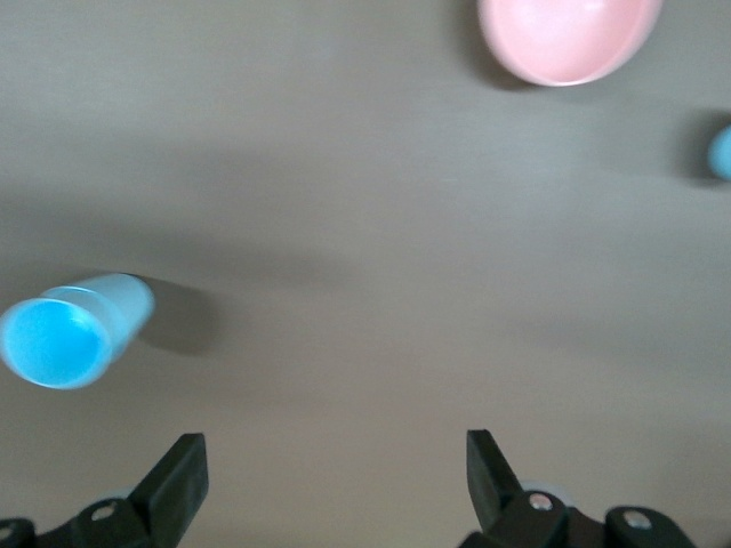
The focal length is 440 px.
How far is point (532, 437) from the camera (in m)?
0.523
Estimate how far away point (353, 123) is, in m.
0.423
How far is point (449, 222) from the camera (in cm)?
45.0
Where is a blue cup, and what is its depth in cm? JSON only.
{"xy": [62, 337], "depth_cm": 39.9}
